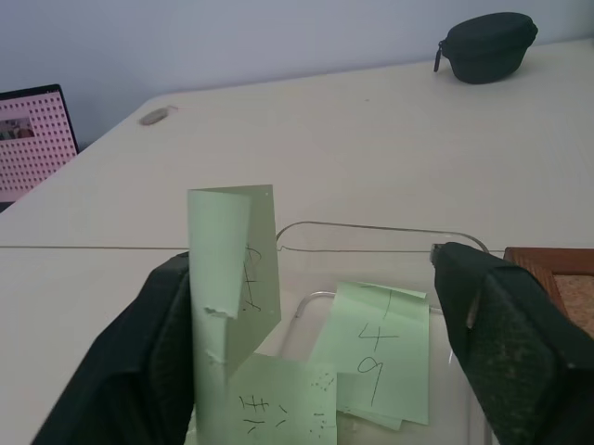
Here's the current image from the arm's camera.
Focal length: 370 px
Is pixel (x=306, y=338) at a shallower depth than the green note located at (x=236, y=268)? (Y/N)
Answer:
N.
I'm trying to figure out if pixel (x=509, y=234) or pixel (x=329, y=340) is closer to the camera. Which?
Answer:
pixel (x=329, y=340)
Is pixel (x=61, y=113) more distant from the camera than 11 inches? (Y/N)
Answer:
Y.
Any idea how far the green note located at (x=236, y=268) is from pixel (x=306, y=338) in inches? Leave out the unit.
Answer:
6.0
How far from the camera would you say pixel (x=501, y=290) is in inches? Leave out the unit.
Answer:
2.6
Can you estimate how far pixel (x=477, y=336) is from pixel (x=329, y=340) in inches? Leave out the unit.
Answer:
5.4
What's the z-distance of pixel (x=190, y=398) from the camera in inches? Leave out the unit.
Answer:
2.7
